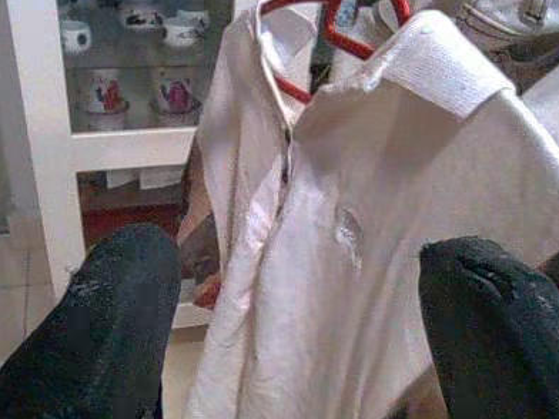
checking depth order, the surface at (62, 348) or the surface at (53, 204) nearer the camera? Tell me briefly. -> It looks like the surface at (62, 348) is nearer.
Which is at a greater distance from the camera, the surface at (388, 56) or the surface at (87, 376)? Tell me briefly. -> The surface at (388, 56), it's more distant.
Give me the depth of the surface at (117, 14). Tell me briefly. -> That's 80.5 cm.
Is the surface at (544, 378) located more distant from the camera compared to the surface at (285, 12)? Write 1 for yes and 0 for no. -> 0
